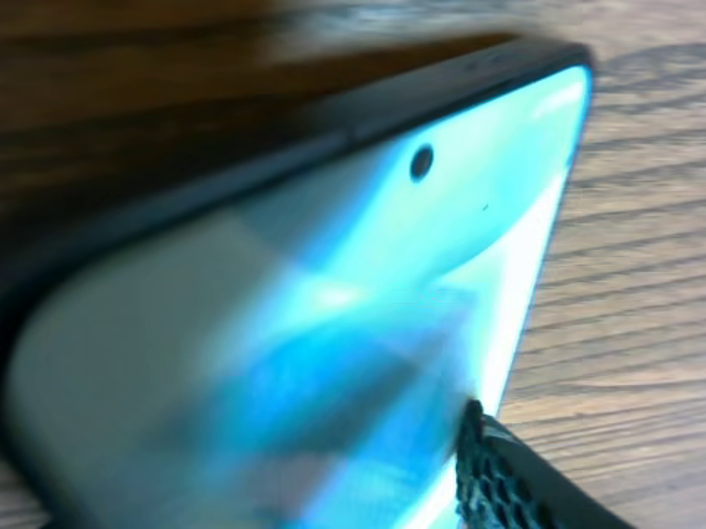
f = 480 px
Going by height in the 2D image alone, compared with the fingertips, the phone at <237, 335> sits higher.
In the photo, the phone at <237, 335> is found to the left of the gripper.
